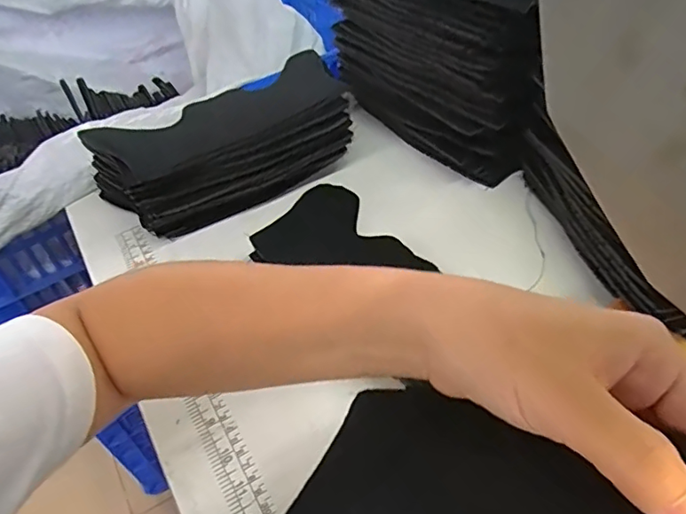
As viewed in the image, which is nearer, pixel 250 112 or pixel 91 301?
pixel 91 301

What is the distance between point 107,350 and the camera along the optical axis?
291 millimetres

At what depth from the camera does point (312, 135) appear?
489mm

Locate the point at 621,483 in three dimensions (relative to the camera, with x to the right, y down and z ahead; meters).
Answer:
(0.080, 0.065, 0.161)

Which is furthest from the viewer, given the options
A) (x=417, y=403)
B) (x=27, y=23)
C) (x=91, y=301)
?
(x=27, y=23)

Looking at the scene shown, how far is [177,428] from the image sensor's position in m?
0.388

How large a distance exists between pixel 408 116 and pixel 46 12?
63.5 centimetres

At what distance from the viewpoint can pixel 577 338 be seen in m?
0.178

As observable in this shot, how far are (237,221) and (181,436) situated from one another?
0.758 ft

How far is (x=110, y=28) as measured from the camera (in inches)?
34.61

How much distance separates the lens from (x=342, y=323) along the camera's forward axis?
0.229 metres

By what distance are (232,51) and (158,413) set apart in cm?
55.0

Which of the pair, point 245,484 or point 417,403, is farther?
point 245,484

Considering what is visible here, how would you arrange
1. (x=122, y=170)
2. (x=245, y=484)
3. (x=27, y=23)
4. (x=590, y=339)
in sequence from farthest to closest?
(x=27, y=23)
(x=122, y=170)
(x=245, y=484)
(x=590, y=339)

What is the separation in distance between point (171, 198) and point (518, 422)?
37.2 centimetres

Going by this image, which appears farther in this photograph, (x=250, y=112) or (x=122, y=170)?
(x=250, y=112)

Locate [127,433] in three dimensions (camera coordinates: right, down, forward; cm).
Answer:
(-37.5, 30.7, 93.0)

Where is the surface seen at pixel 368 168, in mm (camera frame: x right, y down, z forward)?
(26, -92, 568)

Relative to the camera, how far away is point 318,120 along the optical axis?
0.483 m

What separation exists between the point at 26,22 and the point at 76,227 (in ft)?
1.664

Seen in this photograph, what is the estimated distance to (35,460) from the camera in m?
0.247

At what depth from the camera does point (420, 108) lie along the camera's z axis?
541 millimetres

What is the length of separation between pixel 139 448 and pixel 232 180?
0.704 meters
